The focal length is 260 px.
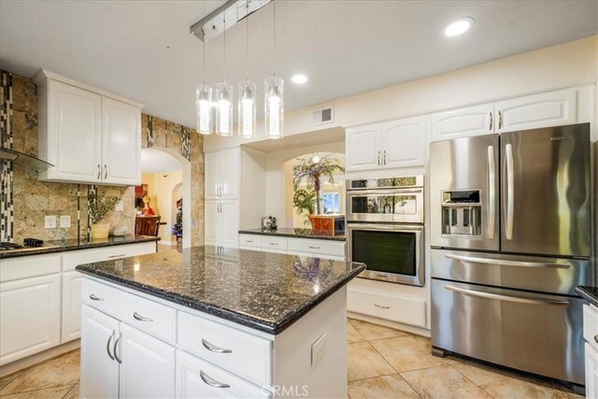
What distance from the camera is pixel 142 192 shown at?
8.88m

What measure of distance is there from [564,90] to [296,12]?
6.71 ft

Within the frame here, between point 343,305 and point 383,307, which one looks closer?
point 343,305

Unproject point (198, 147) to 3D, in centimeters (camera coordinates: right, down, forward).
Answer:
(-156, -81, 411)

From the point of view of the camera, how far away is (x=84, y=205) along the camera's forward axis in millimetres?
2883

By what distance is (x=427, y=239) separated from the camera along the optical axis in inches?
97.7

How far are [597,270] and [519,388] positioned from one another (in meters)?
0.95

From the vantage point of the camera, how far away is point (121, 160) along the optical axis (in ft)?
9.55

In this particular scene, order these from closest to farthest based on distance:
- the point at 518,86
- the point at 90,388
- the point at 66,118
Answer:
the point at 90,388 < the point at 518,86 < the point at 66,118

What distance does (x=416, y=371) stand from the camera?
2031 millimetres

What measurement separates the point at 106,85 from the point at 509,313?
4.01 m

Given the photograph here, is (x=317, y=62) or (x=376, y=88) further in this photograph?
(x=376, y=88)

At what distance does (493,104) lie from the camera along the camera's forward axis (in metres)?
2.20

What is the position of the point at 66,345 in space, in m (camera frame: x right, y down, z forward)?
(-2.01, 1.26, 2.29)

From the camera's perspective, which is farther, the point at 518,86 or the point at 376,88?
the point at 376,88

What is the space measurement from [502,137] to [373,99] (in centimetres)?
124

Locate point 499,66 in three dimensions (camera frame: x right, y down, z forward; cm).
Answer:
(166, -110, 219)

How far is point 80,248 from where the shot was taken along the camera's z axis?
231cm

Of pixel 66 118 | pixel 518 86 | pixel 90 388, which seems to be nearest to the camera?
pixel 90 388

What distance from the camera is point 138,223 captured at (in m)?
7.13

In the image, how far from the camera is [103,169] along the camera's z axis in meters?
2.76

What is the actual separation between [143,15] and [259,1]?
0.78 m

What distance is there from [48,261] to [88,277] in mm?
1008
